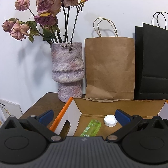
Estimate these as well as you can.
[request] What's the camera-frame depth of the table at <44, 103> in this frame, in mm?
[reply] 393 mm
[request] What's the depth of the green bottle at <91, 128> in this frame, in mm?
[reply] 220 mm
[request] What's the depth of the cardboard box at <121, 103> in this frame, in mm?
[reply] 273 mm
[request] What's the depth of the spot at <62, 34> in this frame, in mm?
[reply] 408 mm
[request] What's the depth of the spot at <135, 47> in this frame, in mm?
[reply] 337 mm
